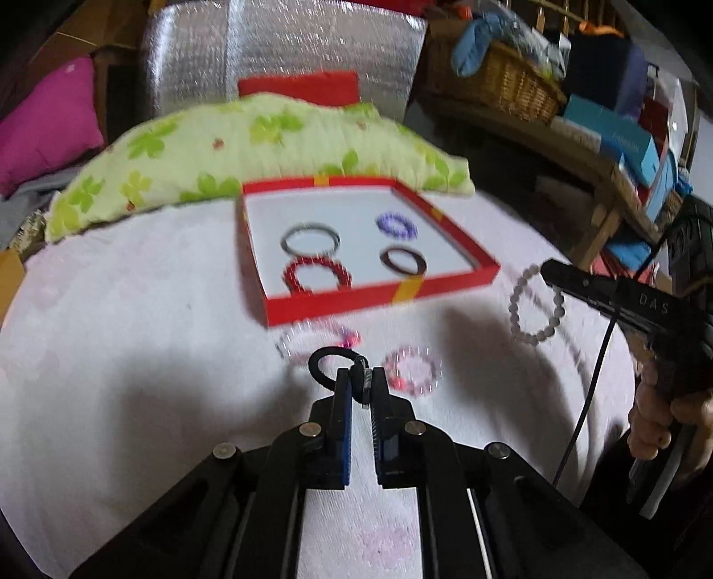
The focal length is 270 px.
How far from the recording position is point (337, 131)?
0.403m

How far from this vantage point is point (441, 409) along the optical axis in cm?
18.4

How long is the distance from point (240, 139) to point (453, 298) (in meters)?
0.390

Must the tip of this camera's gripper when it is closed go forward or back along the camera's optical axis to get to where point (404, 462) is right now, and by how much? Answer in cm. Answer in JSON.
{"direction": "back", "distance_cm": 6.2}

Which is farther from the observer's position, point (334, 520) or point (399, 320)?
point (399, 320)

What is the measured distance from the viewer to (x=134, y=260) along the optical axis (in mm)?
241

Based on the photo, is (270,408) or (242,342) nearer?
(270,408)

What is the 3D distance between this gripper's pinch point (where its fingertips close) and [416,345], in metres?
0.106

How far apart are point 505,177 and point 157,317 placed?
1139 millimetres

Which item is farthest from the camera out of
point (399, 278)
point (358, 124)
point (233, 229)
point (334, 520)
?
point (358, 124)

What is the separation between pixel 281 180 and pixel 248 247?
0.505ft

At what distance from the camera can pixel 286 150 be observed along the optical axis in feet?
1.236

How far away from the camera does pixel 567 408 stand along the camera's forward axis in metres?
0.196

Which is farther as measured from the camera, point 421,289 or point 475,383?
point 421,289

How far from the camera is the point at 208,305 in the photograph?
220 millimetres

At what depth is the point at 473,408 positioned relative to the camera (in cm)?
18.7

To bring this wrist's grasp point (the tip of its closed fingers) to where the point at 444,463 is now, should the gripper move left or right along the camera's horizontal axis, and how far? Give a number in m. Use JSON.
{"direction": "right", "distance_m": 0.023}

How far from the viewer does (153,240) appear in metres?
0.274

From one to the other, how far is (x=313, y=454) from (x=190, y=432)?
12.7 cm

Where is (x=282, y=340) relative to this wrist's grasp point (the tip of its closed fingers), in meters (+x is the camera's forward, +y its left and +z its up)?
(0.074, 0.056, 0.008)

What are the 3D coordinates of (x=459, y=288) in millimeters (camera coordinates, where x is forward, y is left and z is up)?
(281, -112, 18)

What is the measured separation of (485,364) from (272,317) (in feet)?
0.604

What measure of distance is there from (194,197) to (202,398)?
1.089 feet

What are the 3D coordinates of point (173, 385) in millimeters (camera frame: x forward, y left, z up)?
(160, 132, -57)

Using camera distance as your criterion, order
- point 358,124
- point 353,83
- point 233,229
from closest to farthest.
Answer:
point 233,229
point 358,124
point 353,83

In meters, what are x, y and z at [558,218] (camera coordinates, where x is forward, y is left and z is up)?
(0.689, -0.669, 0.288)

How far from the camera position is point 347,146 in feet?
1.339
